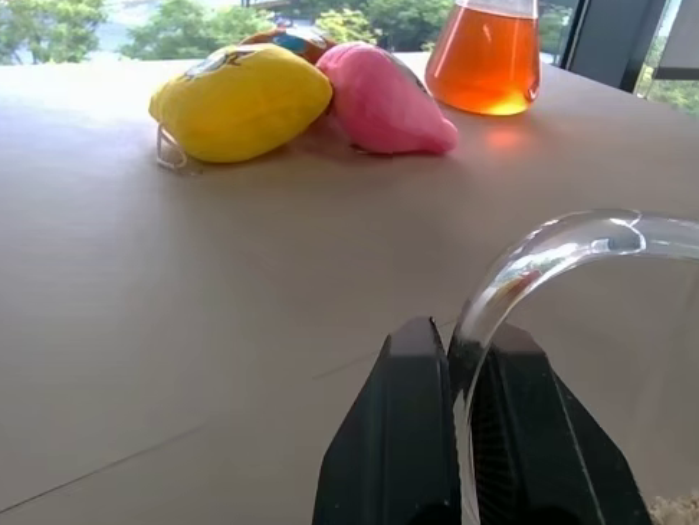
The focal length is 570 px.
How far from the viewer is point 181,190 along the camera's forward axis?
29.9 cm

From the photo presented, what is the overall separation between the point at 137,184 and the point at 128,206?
24mm

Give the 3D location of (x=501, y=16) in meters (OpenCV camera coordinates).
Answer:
(0.123, -0.198, 0.456)

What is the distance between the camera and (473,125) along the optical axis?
447 mm

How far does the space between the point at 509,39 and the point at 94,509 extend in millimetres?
447

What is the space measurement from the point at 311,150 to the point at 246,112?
62mm

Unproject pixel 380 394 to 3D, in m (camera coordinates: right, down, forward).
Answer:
(0.004, 0.017, 0.072)

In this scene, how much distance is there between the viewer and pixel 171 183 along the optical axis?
0.997ft

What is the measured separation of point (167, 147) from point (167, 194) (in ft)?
0.195

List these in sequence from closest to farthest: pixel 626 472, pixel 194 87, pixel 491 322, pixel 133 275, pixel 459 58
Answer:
1. pixel 626 472
2. pixel 491 322
3. pixel 133 275
4. pixel 194 87
5. pixel 459 58

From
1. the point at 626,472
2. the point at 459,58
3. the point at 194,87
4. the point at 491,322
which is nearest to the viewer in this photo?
the point at 626,472

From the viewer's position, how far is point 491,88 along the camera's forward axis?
470 mm

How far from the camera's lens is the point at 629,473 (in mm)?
62

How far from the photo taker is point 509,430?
2.60 inches

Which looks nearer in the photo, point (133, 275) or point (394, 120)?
point (133, 275)

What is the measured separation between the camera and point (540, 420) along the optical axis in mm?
67

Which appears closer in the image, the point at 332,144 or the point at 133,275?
the point at 133,275

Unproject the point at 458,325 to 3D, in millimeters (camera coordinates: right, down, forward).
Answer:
(17, 10, 85)

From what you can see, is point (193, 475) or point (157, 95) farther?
point (157, 95)

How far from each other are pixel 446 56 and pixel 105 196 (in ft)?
1.047

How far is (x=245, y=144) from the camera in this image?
0.321 meters

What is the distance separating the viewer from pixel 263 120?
1.044 ft

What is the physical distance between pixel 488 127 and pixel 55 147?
0.299m
